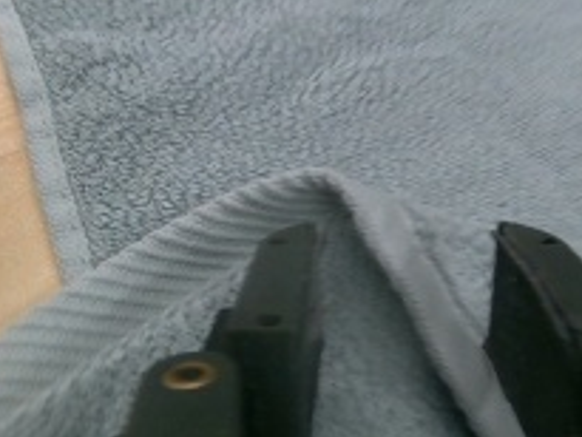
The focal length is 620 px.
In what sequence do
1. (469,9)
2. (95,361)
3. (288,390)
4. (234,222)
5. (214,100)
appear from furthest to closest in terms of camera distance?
(469,9)
(214,100)
(234,222)
(95,361)
(288,390)

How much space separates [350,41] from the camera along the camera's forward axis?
0.182 metres

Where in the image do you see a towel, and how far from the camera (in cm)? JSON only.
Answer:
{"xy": [537, 78], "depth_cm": 19.2}

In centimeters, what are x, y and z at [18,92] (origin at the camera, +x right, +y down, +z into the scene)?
(-6.1, -2.9, 14.6)

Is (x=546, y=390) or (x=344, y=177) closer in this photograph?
(x=546, y=390)

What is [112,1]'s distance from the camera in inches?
6.72

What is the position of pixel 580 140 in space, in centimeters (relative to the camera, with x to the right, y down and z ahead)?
(8.9, -2.4, 18.2)

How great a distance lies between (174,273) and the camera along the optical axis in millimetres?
113

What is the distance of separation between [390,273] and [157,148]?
57 millimetres

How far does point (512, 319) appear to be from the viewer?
9.0cm

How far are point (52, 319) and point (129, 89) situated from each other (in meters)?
0.069

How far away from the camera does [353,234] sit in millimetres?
141

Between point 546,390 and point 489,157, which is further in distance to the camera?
point 489,157

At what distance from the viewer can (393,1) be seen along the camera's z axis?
19.8cm

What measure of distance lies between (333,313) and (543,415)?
1.97 inches

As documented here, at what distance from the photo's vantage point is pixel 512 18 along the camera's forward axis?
0.206m

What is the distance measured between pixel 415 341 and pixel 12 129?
100 millimetres

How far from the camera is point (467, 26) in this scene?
0.198m
